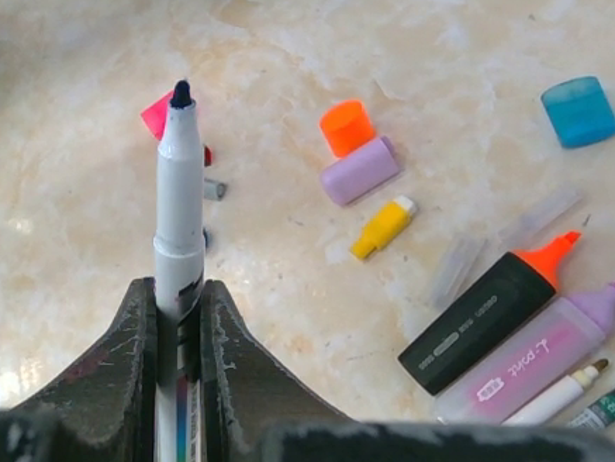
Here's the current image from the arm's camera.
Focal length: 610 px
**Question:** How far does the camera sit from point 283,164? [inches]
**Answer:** 15.0 in

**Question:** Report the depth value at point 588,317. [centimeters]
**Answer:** 28.5 cm

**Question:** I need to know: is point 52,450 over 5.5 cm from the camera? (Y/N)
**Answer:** N

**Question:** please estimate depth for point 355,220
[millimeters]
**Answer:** 351 mm

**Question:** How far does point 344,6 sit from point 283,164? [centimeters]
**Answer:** 12.4 cm

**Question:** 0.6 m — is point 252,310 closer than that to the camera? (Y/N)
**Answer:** Y

